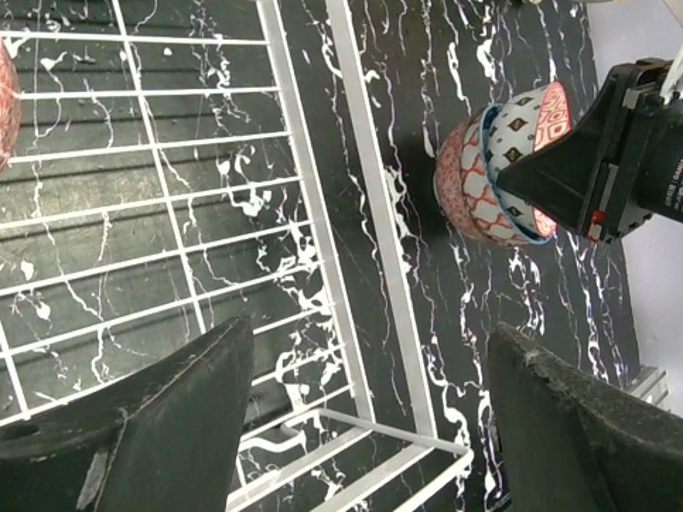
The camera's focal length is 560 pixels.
In terms of distance to the camera, which is greater: the point at column 129, row 103 or the point at column 115, row 439? Return JSON. -> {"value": "point at column 129, row 103"}
In terms of distance to the camera, which is greater: the point at column 258, row 129 or the point at column 433, row 300? Return JSON. -> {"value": "point at column 433, row 300"}
In terms of distance to the camera, which is greater: the point at column 521, row 84 or the point at column 226, row 146? Return JSON. -> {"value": "point at column 521, row 84"}
How far would I have to move to get from the point at column 521, row 84 to the point at column 129, row 103 in a straight line? (Unit: centimetres) Return JSON. -> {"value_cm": 40.7}
The point at column 433, row 300 from the point at column 115, row 439, distance? (Unit: centimetres) Return JSON. -> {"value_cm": 40.8}
depth from camera for the point at column 487, row 330
(Unit: centimetres) Return JSON. -> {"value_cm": 51.2}
How far would I have to move to get from the point at column 258, row 129 to the point at column 487, row 330 in a straight line? (Unit: centimetres) Return JSON. -> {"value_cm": 28.3}
